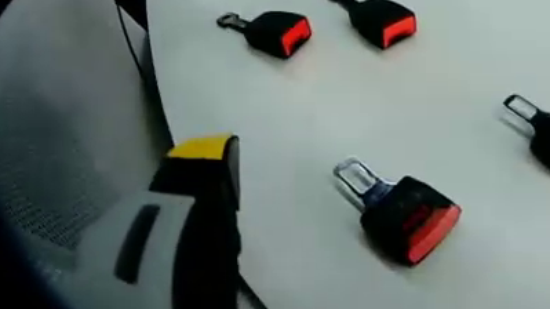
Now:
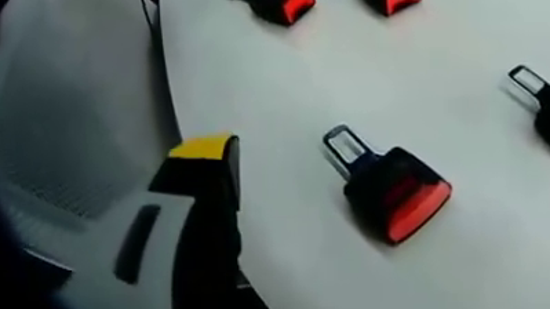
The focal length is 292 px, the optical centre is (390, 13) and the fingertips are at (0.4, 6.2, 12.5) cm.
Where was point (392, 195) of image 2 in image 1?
[409, 221]
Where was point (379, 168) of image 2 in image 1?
[392, 197]
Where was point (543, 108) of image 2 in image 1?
[537, 133]
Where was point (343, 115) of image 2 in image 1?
[348, 147]
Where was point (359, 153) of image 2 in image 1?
[370, 184]
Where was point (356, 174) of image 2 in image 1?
[369, 204]
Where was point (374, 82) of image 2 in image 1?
[375, 114]
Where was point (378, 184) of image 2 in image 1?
[392, 211]
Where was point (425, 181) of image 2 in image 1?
[437, 206]
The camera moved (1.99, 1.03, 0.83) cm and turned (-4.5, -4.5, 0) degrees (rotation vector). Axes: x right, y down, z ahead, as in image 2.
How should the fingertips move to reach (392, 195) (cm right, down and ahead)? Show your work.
Match in image 1: (409, 221)
Lens distortion: too large to triangulate
Depth ≈ 13.3 cm
Right of the camera ≈ 0.1 cm
Down from the camera ≈ 9.7 cm
Offset = (right, down, depth) - fingertips = (0.1, 9.7, 13.3) - (0.4, 6.2, 12.5) = (-0.3, 3.5, 0.8) cm
Between the fingers? no
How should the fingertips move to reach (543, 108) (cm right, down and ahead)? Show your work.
Match in image 1: (537, 133)
Lens distortion: too large to triangulate
Depth ≈ 17.7 cm
Right of the camera ≈ 10.8 cm
Down from the camera ≈ 6.7 cm
Offset = (right, down, depth) - fingertips = (10.8, 6.7, 17.7) - (0.4, 6.2, 12.5) = (10.4, 0.5, 5.2) cm
Between the fingers? no
